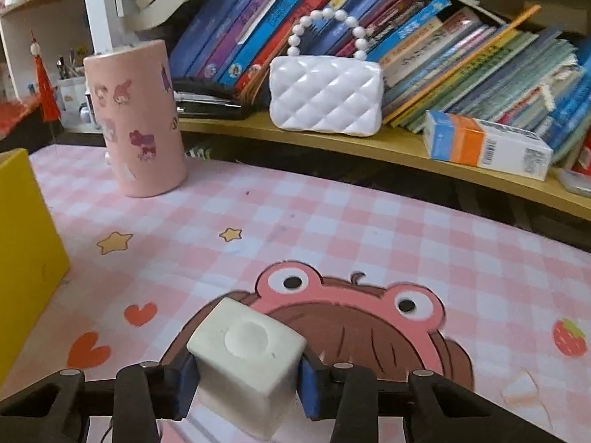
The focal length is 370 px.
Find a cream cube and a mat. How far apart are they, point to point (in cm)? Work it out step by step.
Cream cube: pixel (244, 362), depth: about 11.4 cm
Mat: pixel (355, 230), depth: about 30.9 cm
Difference across the image: about 11.4 cm
Depth difference = 30.9 - 11.4 = 19.5 cm
Distance = sqrt(difference across the image^2 + depth difference^2) = sqrt(11.4^2 + 19.5^2) = 22.6 cm
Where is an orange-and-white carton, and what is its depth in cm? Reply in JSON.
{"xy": [482, 147], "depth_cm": 29.7}
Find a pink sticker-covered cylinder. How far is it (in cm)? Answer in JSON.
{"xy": [134, 122], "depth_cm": 32.8}
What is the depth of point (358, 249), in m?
0.290
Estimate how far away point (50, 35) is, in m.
0.655
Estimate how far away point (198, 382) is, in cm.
12.0
